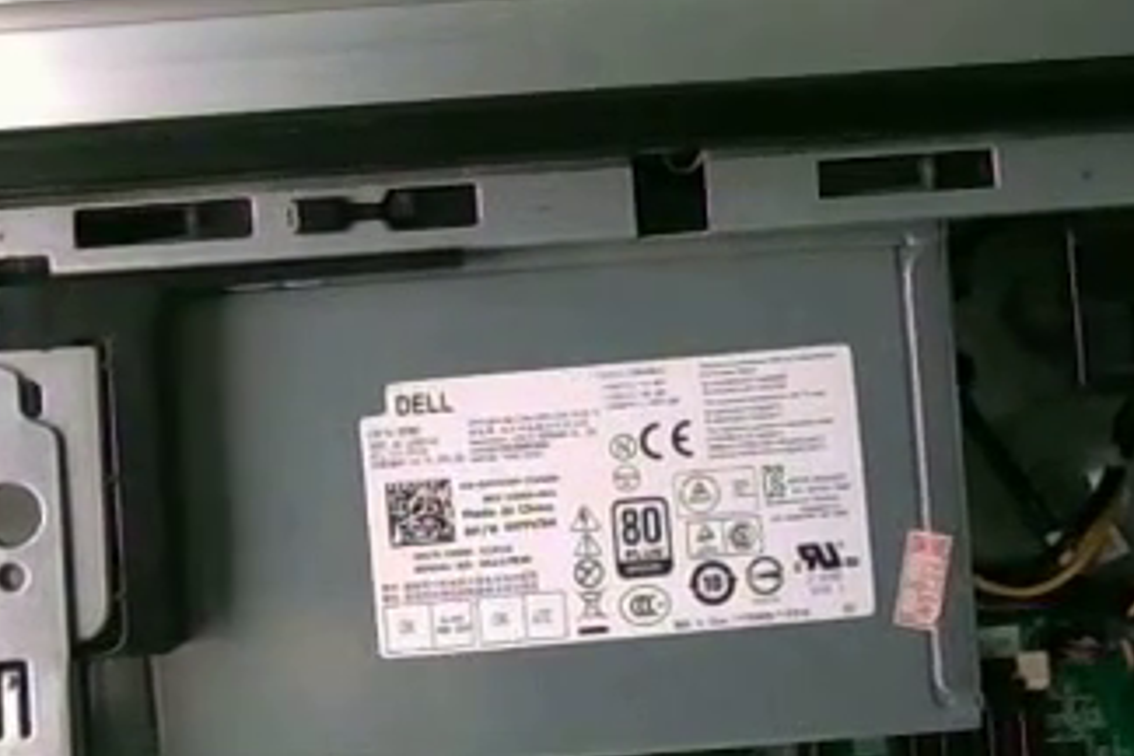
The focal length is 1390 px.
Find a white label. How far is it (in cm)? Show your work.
Location: (554, 505)
Edge pixels: (367, 523), (863, 481)
Size in the image = √((863 − 367)² + (523 − 481)²) = 498 px
Physical size ≈ 7.7 cm
Distance from the camera = focal length × physical size ÷ size in the image = 1390 × 7.7 ÷ 498 = 21.5 cm
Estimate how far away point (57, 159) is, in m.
0.205
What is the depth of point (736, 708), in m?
0.215
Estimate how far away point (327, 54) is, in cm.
37.9
